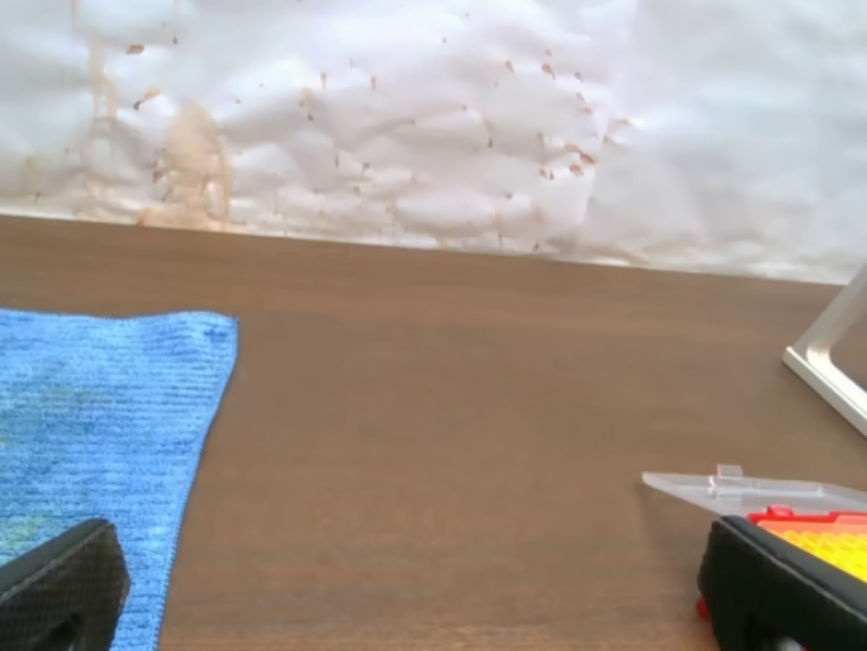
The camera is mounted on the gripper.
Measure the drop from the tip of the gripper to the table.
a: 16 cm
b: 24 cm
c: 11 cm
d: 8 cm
a: 16 cm
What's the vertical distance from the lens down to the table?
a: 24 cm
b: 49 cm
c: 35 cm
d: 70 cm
a: 24 cm
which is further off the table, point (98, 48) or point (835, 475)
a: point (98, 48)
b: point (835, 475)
a: point (98, 48)
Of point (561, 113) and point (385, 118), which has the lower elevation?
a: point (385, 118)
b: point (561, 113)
a: point (385, 118)
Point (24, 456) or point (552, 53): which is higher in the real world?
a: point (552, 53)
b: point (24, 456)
a: point (552, 53)
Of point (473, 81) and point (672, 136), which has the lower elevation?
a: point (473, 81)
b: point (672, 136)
b: point (672, 136)
